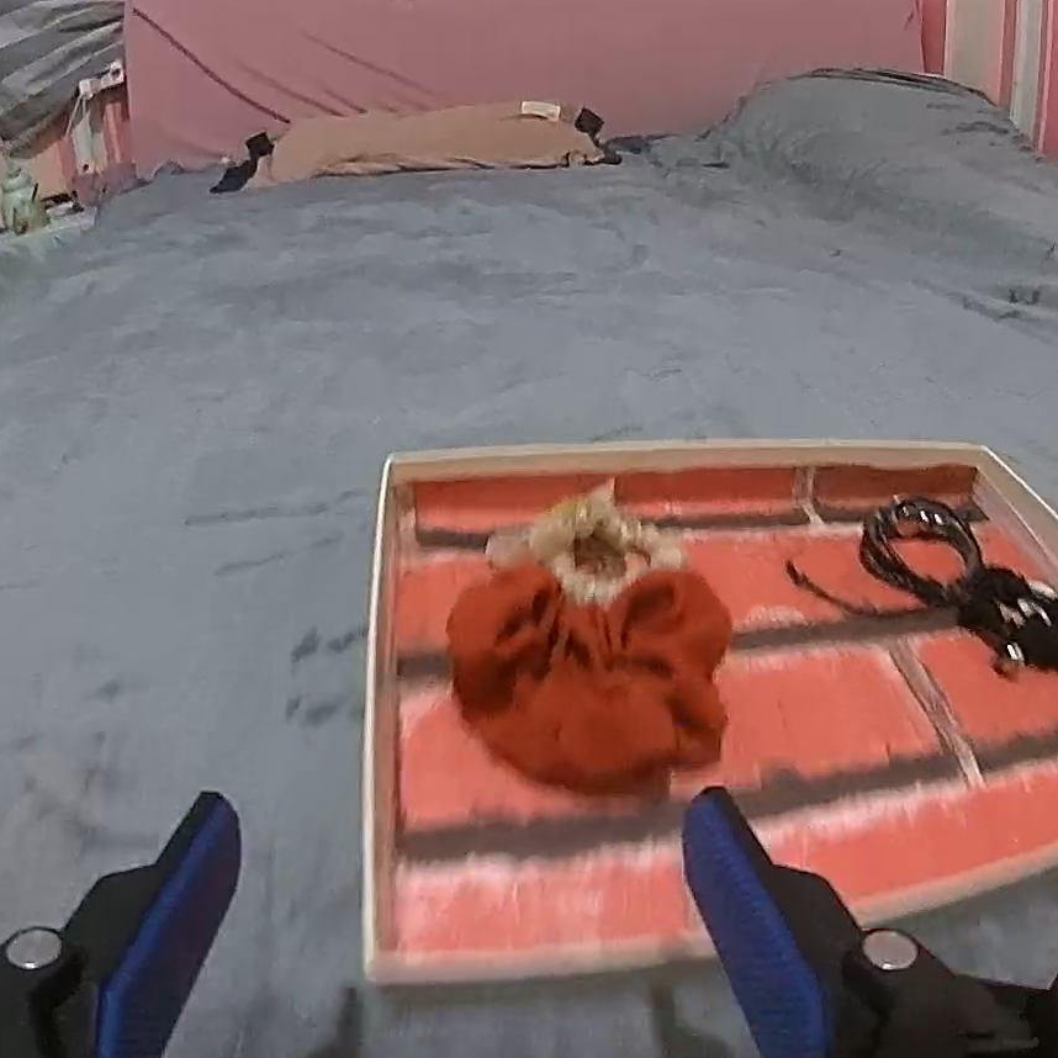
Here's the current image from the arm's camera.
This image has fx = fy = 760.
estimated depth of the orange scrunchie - 23.2 cm.
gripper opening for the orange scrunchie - 8.1 cm.
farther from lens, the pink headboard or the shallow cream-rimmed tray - The pink headboard.
